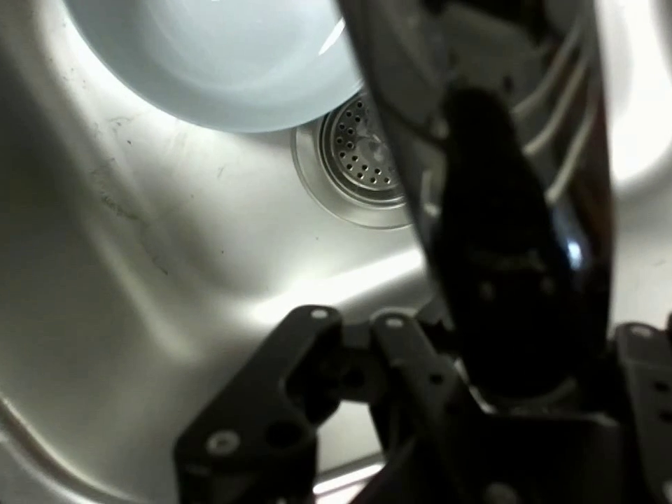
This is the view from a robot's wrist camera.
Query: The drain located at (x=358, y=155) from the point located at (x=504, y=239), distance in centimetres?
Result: 25.4 cm
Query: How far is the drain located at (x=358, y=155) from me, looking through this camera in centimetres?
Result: 35.6 cm
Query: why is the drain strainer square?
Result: it isn't square, the strainer is round.
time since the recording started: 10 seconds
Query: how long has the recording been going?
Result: 10 seconds
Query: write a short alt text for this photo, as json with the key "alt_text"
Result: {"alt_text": "a wrist camera view looking down into a sink, with part of a robot gripper in front"}
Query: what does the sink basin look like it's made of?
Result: stainless steel
